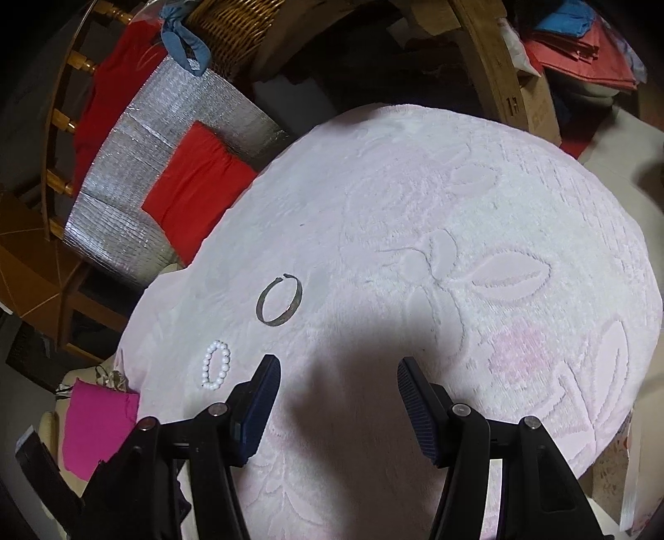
Q1. Given 30 cm, is point x=239, y=480 nearer the camera than that? Yes or no?
A1. yes

Q2. In this image, which is closer: point x=529, y=248 or point x=367, y=280?
A2. Point x=529, y=248 is nearer the lens.

Q3. Depth ordering question: point x=475, y=313 in front of point x=234, y=349 relative to the camera? Yes or no?
A3. yes

Q4. Tell me how far into the scene point x=449, y=291 sits, measured from the camera.
A4. Estimated at 16.4 cm.

Q5. How far off is point x=295, y=314 from whoever took this picture?
A5. It's roughly 25.1 cm from the lens.

Q6. If you measured straight from point x=239, y=480 to point x=234, y=349 with a ruler, what would you get?
A6. 15.4 cm

